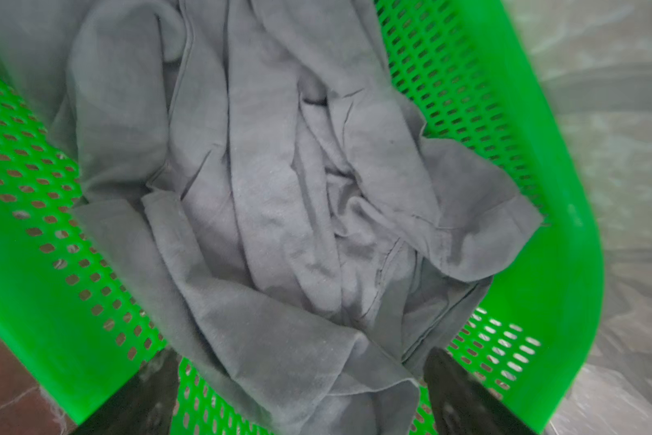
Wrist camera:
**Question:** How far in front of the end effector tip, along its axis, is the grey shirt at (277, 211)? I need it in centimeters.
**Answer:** Roughly 10.4 centimeters.

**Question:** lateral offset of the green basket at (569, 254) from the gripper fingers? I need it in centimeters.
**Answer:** 18.4 centimeters right.

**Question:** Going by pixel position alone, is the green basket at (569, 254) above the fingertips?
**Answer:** Yes.

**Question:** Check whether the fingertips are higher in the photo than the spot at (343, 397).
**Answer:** Yes.

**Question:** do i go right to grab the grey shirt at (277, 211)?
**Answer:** No.

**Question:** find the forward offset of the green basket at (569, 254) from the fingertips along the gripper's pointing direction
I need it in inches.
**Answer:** Roughly 3.4 inches.

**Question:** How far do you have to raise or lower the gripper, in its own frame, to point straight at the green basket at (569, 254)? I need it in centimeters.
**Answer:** 2.3 centimeters down.

